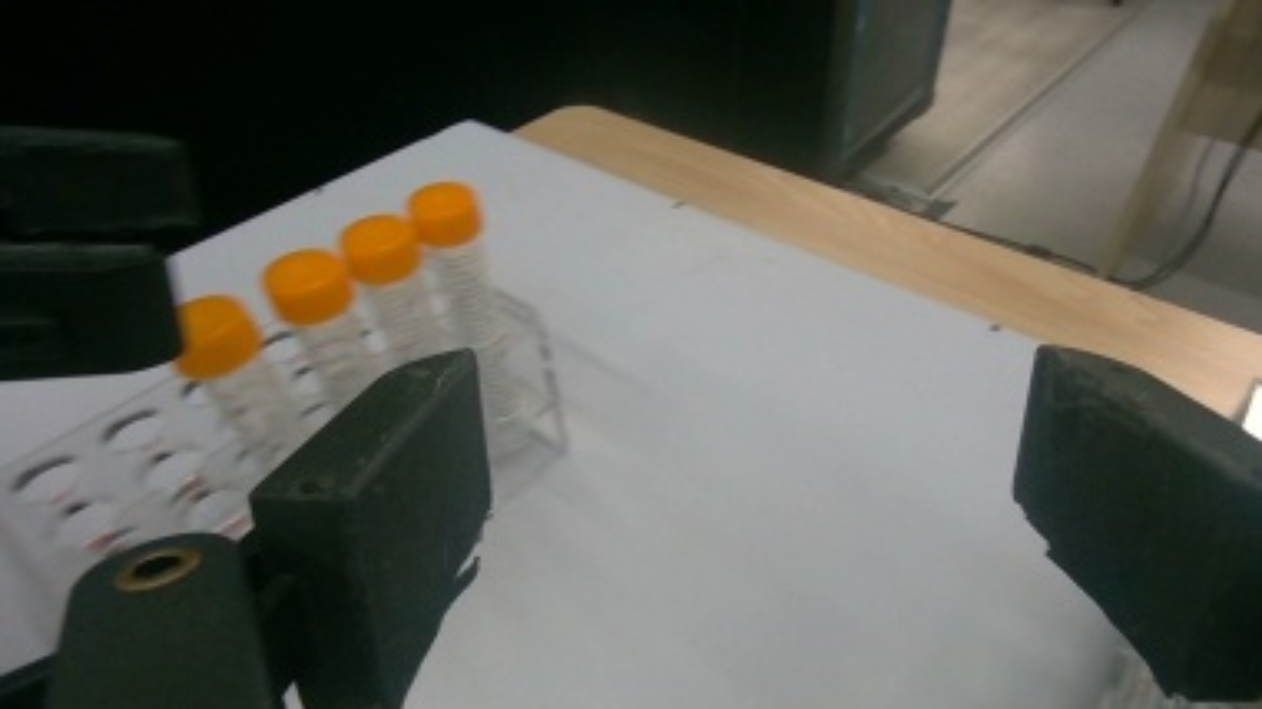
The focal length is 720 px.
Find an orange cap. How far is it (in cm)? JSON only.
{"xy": [220, 339], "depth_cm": 17.2}
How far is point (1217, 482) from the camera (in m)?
0.063
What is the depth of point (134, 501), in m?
0.202
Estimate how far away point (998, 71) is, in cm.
232.0
